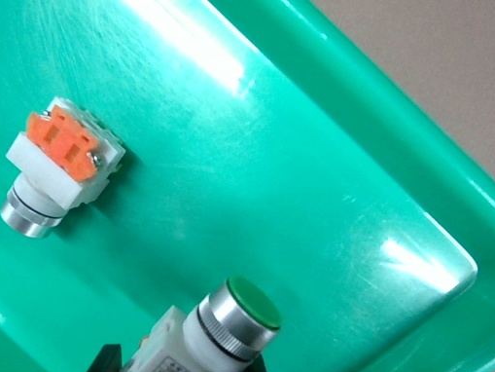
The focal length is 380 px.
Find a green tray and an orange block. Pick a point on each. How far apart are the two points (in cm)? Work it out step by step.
Green tray: pixel (299, 166), depth: about 17.1 cm
Orange block: pixel (60, 170), depth: about 15.9 cm
Difference across the image: about 10.4 cm
Depth difference = 17.1 - 15.9 = 1.2 cm
Total distance = sqrt(difference across the image^2 + depth difference^2) = sqrt(10.4^2 + 1.2^2) = 10.5 cm
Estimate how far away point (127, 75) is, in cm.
17.5
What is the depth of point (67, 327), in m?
0.22
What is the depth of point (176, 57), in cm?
16.9
